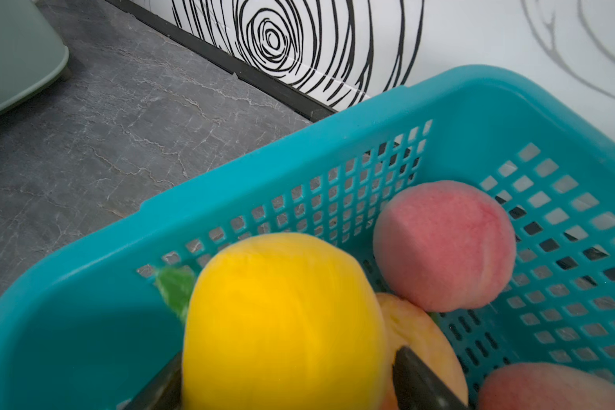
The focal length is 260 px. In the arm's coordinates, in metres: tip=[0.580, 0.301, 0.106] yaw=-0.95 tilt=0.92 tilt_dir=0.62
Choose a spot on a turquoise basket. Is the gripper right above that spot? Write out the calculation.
Turquoise basket: pixel (79, 334)
Spot straight below the gripper: (296, 334)
Gap right in the image ≈ -0.083 m
Gap up in the image ≈ -0.001 m
Image right, in the arm's axes = (cos(yaw), sin(yaw)) = (cos(-0.95), sin(-0.95)) = (0.582, -0.813)
Image up, in the arm's axes = (-sin(yaw), cos(yaw)) = (0.813, 0.582)
Move = gap right * image right + gap up * image up = -0.083 * (0.582, -0.813) + (-0.001) * (0.813, 0.582) = (-0.049, 0.067) m
New position = tip + move = (0.580, 0.301) + (-0.049, 0.067) = (0.531, 0.368) m
Length of the move = sqrt((-0.049)^2 + 0.067^2) = 0.083 m
Lined up (within 0.02 m)? 0.083 >= 0.02, so no
